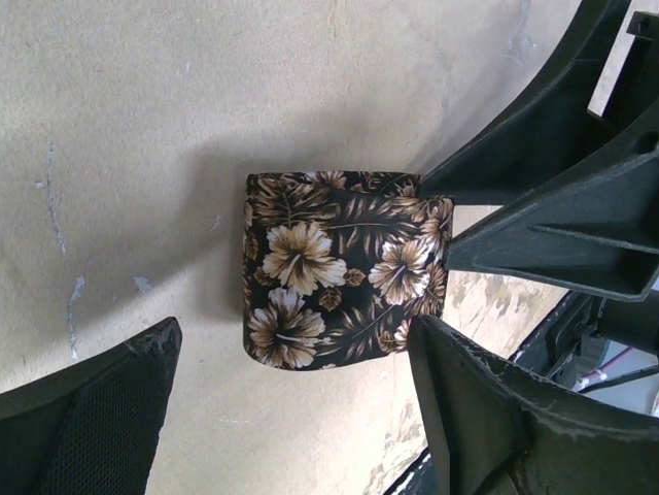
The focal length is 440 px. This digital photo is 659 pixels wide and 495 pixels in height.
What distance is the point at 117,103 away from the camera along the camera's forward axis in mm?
146

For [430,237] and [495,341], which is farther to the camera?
[495,341]

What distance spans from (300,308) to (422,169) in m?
0.134

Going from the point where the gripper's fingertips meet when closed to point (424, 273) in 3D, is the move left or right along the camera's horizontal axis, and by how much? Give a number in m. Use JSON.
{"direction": "right", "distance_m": 0.047}

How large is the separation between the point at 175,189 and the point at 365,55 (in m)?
0.110

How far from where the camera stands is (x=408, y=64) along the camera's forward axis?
0.227 metres

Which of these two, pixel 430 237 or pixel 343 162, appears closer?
pixel 430 237

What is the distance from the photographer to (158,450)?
0.609 feet

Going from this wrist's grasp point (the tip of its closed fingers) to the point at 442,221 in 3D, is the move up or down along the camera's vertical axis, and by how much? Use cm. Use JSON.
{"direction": "up", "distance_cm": 3.7}

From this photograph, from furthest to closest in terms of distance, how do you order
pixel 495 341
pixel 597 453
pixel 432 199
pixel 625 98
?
pixel 495 341 > pixel 625 98 > pixel 432 199 > pixel 597 453

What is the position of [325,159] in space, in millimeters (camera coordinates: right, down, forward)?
(-2, -41, 208)

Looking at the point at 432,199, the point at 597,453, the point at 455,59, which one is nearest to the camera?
the point at 597,453

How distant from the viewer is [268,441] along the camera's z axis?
0.225 meters

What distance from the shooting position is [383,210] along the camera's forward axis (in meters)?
0.158

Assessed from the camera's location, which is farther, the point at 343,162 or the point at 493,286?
the point at 493,286

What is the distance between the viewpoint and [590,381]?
48.9cm

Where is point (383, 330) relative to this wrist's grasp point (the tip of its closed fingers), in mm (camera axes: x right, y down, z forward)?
(30, 6, 23)

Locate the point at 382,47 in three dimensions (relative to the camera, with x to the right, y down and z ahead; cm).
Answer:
(2.5, -9.6, 21.4)

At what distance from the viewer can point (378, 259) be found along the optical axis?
0.160 m

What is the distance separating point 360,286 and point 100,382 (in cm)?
9.1

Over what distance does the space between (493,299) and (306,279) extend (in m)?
0.235

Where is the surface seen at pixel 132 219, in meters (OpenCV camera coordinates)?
(-0.071, -0.010, 0.158)

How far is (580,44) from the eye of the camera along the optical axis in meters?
0.197

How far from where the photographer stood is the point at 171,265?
171 millimetres

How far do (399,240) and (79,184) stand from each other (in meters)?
0.111

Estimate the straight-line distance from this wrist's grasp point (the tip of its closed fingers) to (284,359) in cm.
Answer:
1.8

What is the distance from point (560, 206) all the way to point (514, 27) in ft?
0.547
